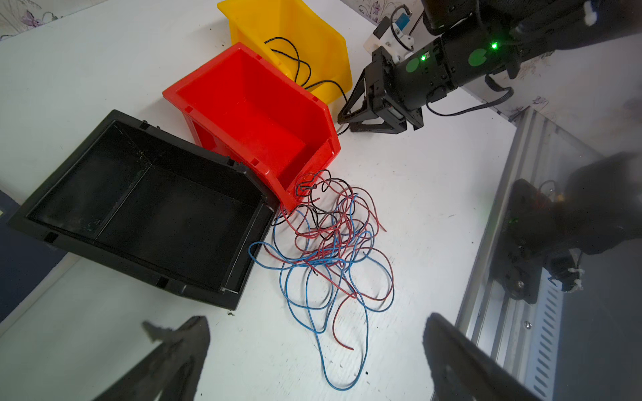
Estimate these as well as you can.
Input: Would you say the red plastic bin seen at <255, 119> is left or right of the gripper?
(A) right
(B) left
Output: B
Input: Which way is the black plastic bin seen at <150, 205> from the gripper, left or right?
(A) right
(B) left
Output: B
Input: Report the depth value at the red plastic bin seen at <255, 119>.
(A) 0.18 m
(B) 0.34 m
Output: B
Input: What is the distance between the camera and the black plastic bin seen at <150, 205>?
(A) 0.26 m
(B) 0.90 m
(C) 1.67 m
(D) 0.49 m
Output: A
